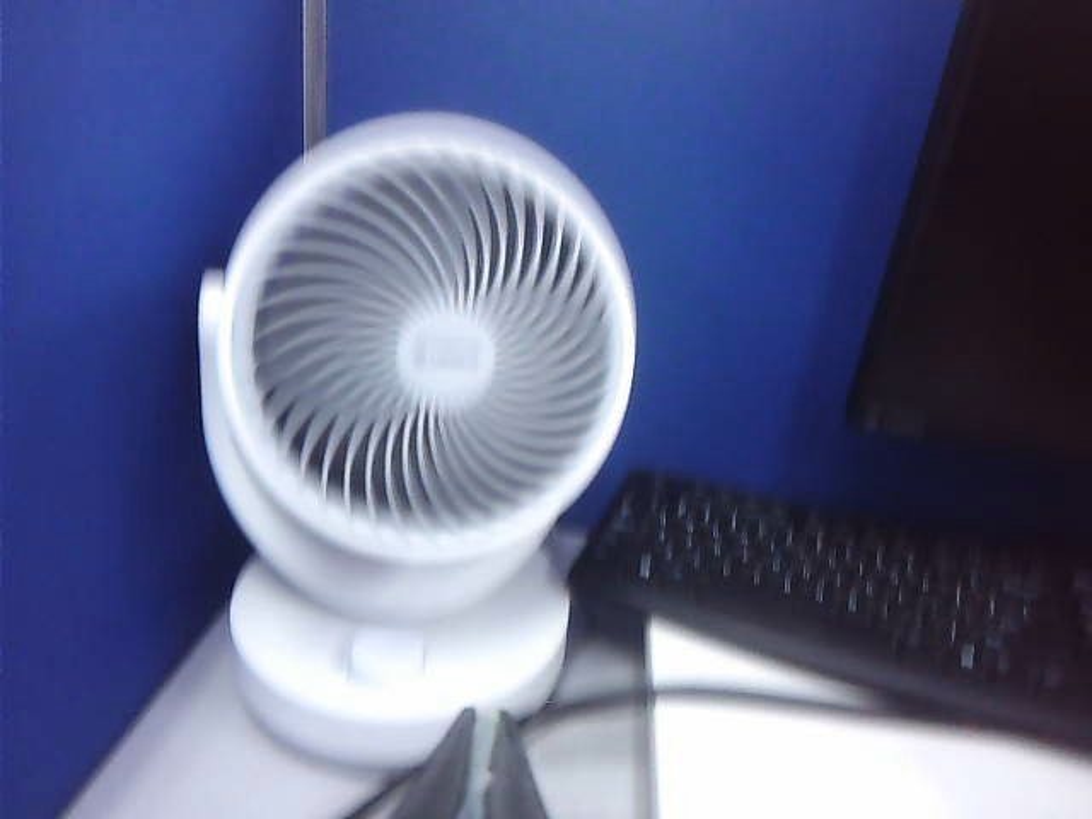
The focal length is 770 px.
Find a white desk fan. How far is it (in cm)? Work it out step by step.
Location: (418, 311)
Opposite edges: (207, 440), (611, 440)
Size in the image = 611 - 207 = 404 px
Physical size: about 18.8 cm
Distance from the camera = focal length * physical size / size in the image = 770 * 18.8 / 404 = 35.8 cm
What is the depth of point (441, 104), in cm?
53.2
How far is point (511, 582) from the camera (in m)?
0.475
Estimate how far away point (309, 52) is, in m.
0.522
